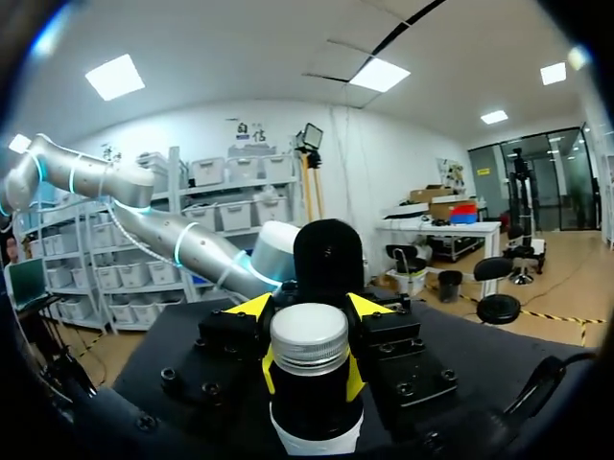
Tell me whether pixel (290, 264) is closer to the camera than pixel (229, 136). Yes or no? Yes
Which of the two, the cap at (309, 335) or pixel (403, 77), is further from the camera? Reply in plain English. Pixel (403, 77), I'd say.
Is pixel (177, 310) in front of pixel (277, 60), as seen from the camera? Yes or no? Yes
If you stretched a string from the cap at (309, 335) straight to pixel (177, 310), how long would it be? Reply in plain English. My estimate is 2.1 feet.
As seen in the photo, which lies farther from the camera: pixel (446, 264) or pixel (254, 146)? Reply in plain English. Pixel (446, 264), it's more distant.
